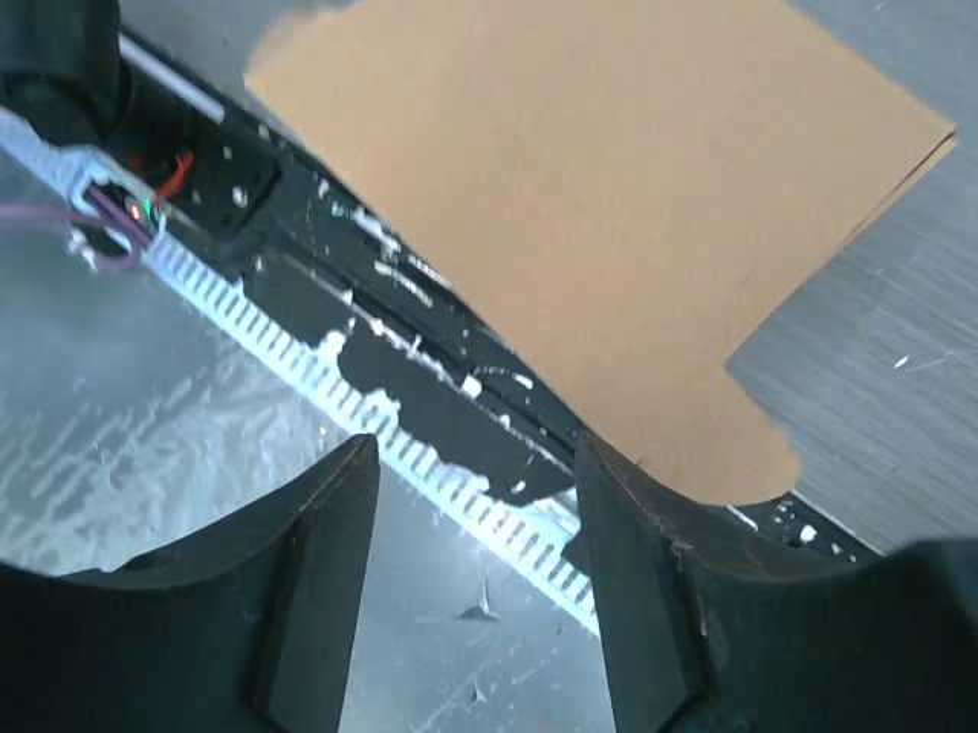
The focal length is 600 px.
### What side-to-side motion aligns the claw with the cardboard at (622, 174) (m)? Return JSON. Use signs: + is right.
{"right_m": 0.068}

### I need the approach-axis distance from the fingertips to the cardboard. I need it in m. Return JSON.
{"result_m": 0.167}

